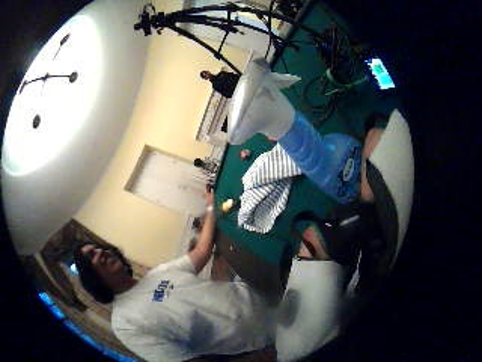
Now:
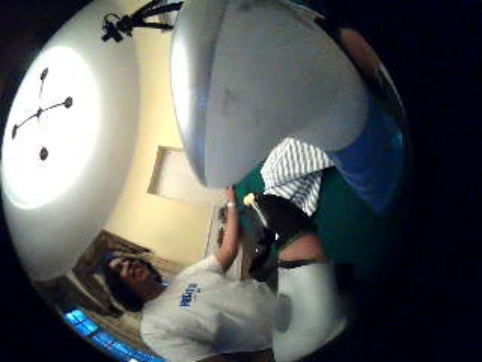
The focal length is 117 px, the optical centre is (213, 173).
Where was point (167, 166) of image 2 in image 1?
[149, 167]
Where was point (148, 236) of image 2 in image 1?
[117, 233]
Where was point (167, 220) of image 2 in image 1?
[140, 221]
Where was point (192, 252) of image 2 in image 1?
[160, 256]
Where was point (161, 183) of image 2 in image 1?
[140, 182]
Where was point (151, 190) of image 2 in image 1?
[128, 188]
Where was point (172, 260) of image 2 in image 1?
[138, 262]
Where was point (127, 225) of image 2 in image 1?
[98, 219]
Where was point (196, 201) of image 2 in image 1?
[172, 206]
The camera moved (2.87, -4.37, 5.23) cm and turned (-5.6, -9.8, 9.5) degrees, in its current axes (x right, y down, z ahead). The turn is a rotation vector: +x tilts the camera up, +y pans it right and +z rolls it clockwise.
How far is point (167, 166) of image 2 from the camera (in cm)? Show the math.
In image 1: (149, 167)
Lens distortion: too large to triangulate
Depth by eye ≈ 326.6 cm
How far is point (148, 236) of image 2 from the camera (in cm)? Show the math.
In image 1: (117, 233)
Lens distortion: too large to triangulate
Depth by eye ≈ 231.5 cm
